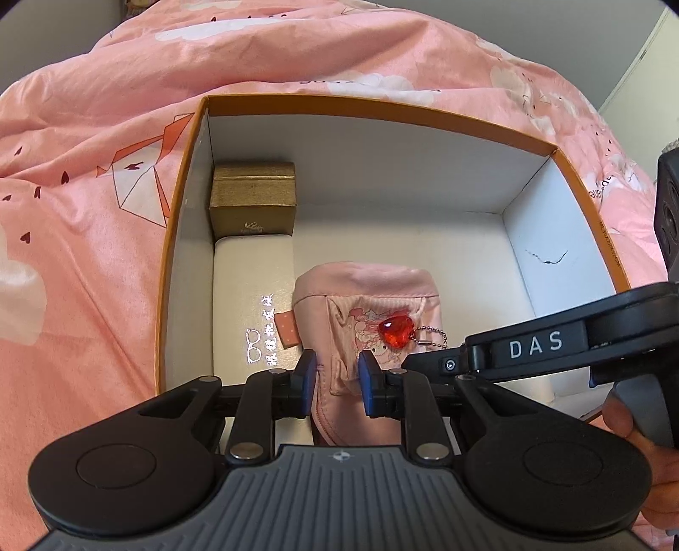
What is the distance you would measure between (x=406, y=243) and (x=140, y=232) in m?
0.227

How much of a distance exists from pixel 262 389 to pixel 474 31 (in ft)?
6.888

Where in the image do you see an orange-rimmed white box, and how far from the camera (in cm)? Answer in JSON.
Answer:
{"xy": [382, 108], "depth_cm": 19.2}

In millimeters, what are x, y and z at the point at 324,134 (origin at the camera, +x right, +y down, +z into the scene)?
(-11, -104, 206)

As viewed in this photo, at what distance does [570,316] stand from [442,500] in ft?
0.258

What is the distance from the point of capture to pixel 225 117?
0.177m

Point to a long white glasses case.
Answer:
[255,305]

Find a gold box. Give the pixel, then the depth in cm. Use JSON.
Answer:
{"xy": [253, 204], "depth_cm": 19.8}

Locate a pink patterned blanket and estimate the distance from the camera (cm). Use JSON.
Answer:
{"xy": [85, 212], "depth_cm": 19.8}

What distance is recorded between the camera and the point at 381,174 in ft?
0.819

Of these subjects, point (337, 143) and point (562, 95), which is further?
point (562, 95)

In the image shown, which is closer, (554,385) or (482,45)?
(554,385)

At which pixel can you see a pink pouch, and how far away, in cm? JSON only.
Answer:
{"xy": [365, 293], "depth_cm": 18.5}

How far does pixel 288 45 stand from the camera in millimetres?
296

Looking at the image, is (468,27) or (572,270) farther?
(468,27)

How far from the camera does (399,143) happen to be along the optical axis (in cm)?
22.1

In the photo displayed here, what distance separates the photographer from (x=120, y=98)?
239 mm

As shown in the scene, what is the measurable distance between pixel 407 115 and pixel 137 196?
0.225 metres

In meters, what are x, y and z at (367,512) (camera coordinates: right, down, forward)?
(0.005, 0.040, 0.044)

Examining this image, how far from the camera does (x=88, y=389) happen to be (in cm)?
14.6

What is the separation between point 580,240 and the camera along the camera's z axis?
21.7 centimetres

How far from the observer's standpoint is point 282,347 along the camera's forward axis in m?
0.188

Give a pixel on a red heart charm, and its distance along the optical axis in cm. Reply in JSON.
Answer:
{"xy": [397, 329], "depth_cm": 18.0}
